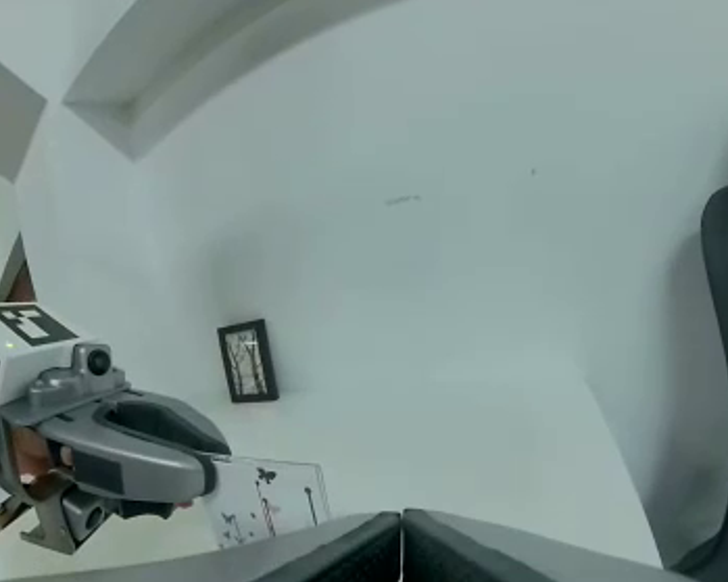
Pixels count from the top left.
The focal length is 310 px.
The distance from the surface at <280, 128> to the surface at <591, 236> is 469 mm.
The distance from the surface at <224, 190> to the surface at <482, 117> is 432 mm.
The distance from the card @ <268, 505> to the surface at <355, 105> is 472 mm.
The distance from the surface at <681, 238> to the surface at <161, 268> is 915 mm.
Between the surface at <280, 128> and the card @ <268, 505>, the one lying at greater depth is the surface at <280, 128>.
The distance from the camera to the surface at <681, 238> comes out to 281 mm.
The range from the camera to the surface at <355, 105> is 429 mm.
